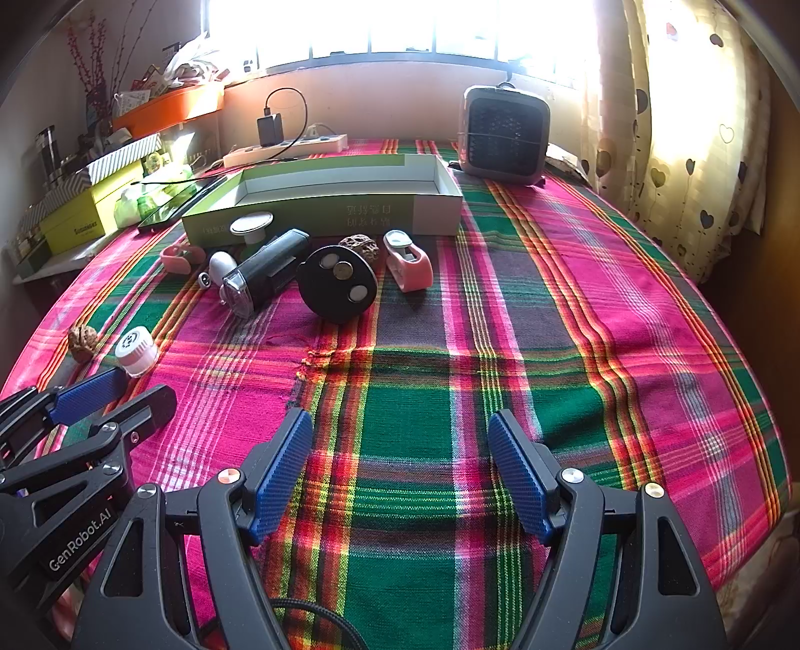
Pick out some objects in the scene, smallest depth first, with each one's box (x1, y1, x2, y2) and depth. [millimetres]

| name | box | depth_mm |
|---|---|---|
| black flashlight | [220, 229, 310, 319] | 157 |
| black round disc | [296, 245, 377, 324] | 166 |
| walnut | [339, 234, 380, 268] | 184 |
| pink plastic ring | [160, 244, 206, 274] | 199 |
| green cardboard box | [182, 154, 463, 248] | 227 |
| gray portable heater | [458, 84, 550, 185] | 306 |
| black charger | [257, 106, 284, 147] | 465 |
| white power strip | [223, 134, 348, 168] | 480 |

